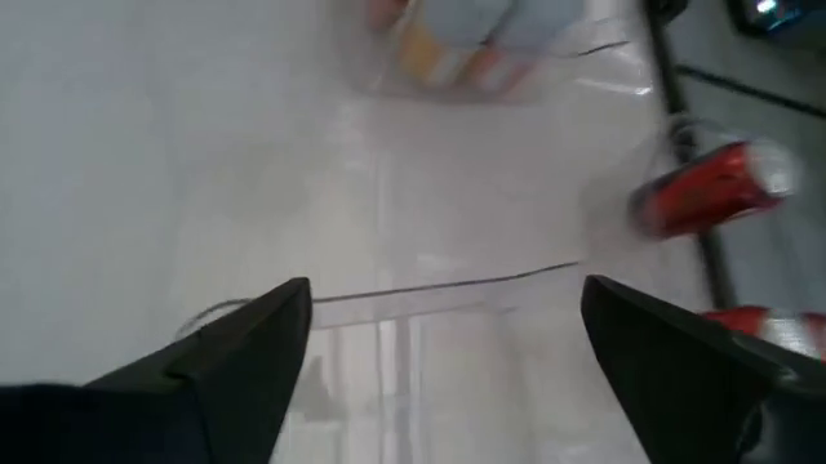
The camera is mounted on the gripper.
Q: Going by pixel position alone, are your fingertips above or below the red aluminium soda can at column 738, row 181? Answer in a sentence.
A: The fingertips appear below the red aluminium soda can at column 738, row 181 in the photo.
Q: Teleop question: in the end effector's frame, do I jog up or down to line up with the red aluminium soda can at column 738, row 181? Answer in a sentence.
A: Shift down.
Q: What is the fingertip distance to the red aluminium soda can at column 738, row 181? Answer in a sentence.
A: It measures 37.3 cm.
